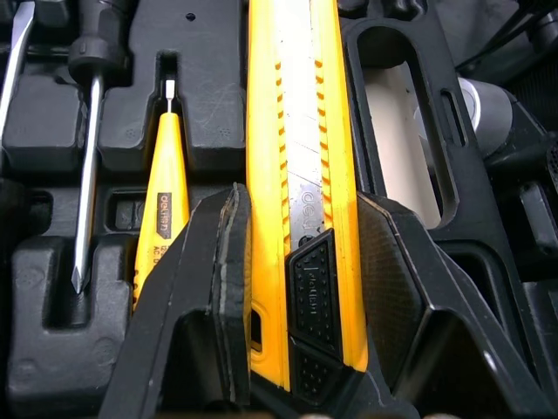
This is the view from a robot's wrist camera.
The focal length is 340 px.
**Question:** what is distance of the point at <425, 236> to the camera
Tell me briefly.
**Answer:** I'd say 69 mm.

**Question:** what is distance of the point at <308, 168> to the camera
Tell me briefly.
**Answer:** I'd say 94 mm.

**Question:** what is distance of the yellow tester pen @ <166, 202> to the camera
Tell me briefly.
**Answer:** I'd say 105 mm.

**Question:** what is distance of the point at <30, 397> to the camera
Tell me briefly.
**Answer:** I'd say 87 mm.

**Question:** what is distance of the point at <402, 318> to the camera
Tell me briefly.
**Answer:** I'd say 64 mm.

